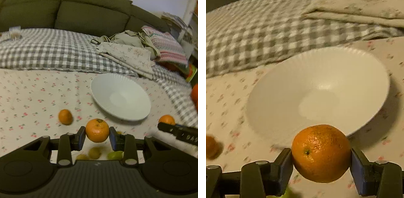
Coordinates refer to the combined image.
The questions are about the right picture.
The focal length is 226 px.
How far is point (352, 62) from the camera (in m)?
0.365
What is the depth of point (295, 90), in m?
0.377
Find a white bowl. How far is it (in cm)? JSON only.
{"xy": [273, 95], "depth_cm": 36.4}
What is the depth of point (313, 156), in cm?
12.7
